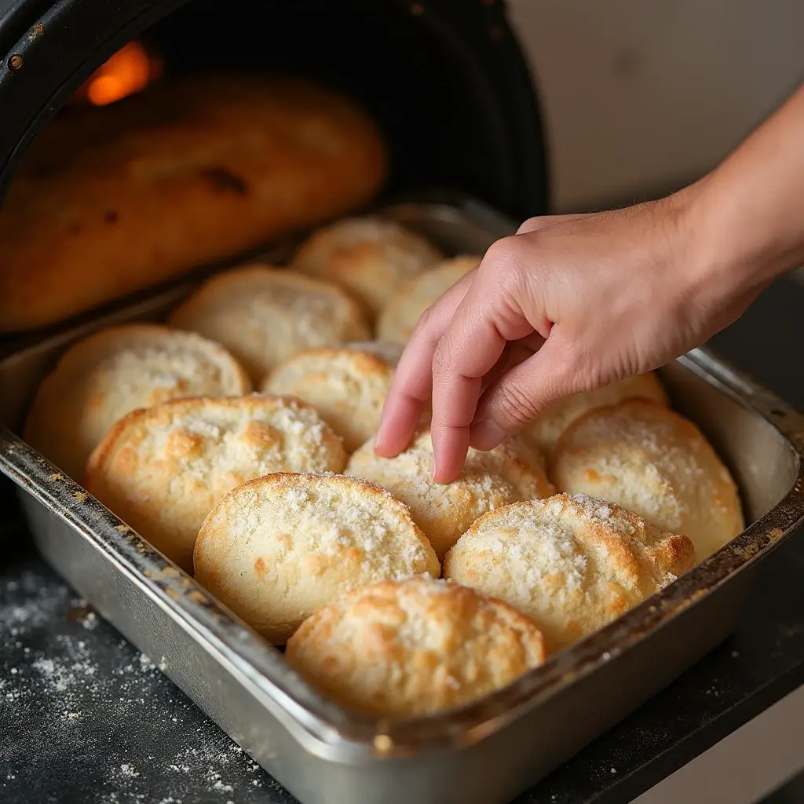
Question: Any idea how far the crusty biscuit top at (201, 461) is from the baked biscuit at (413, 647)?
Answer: approximately 5.2 in

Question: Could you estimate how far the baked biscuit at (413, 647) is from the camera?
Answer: approximately 19.6 in

